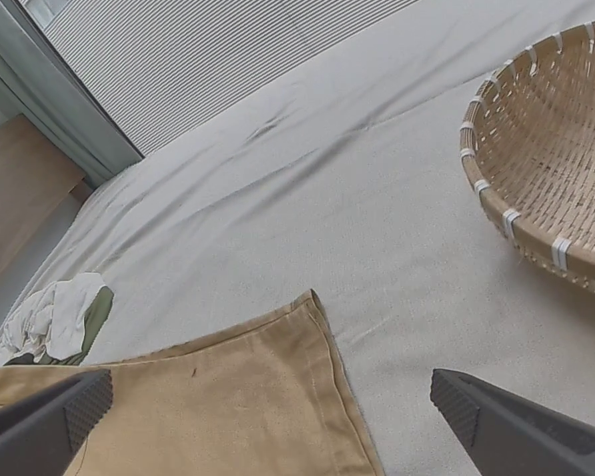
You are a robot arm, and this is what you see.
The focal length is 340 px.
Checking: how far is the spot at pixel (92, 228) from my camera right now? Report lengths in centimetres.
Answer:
Roughly 91.3 cm.
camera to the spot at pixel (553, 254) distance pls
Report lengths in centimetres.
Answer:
Roughly 14.4 cm.
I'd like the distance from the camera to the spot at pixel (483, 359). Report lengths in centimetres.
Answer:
Roughly 19.6 cm.
